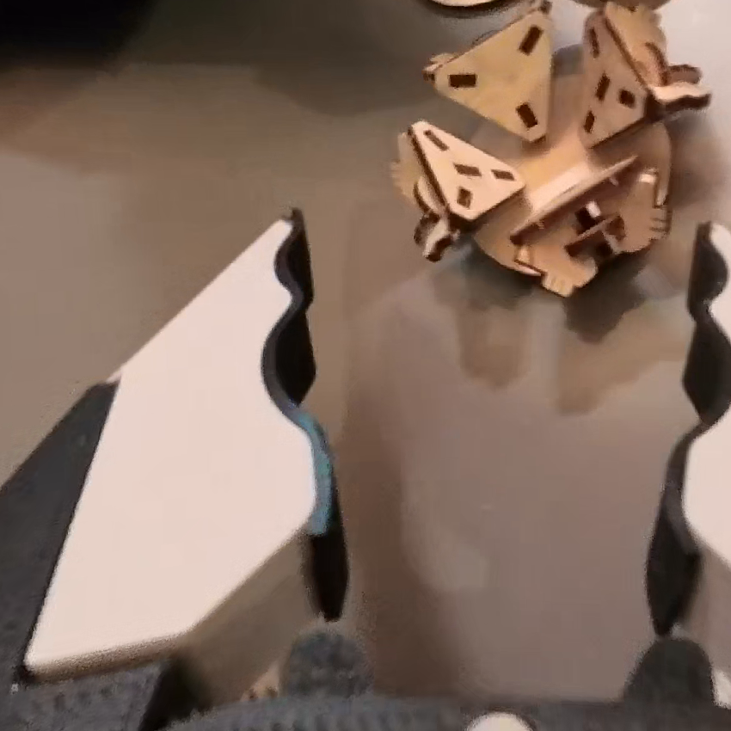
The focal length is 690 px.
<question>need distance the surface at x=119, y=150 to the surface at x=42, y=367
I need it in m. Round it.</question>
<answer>0.07 m.</answer>
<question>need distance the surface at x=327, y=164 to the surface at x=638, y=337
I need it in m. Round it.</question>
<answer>0.10 m.</answer>
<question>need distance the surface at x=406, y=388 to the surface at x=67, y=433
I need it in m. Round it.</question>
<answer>0.09 m.</answer>
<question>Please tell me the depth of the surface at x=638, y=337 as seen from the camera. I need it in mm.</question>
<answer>145 mm.</answer>
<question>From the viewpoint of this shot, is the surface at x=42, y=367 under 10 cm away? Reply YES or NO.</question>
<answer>NO.</answer>
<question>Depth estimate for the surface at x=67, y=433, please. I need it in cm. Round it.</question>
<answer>9 cm.</answer>
